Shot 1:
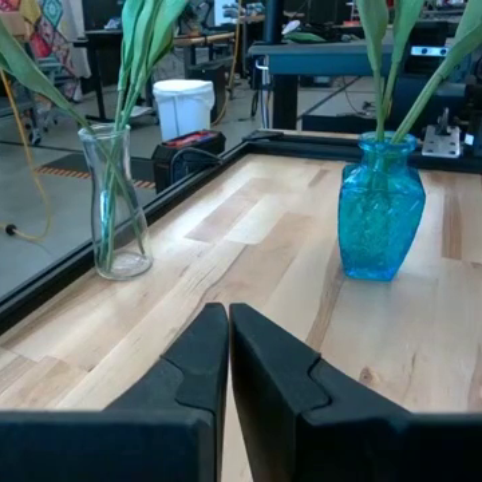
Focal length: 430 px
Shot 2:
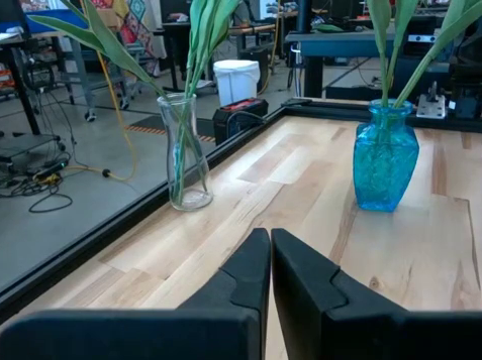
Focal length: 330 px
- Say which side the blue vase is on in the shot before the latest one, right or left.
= right
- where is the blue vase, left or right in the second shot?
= right
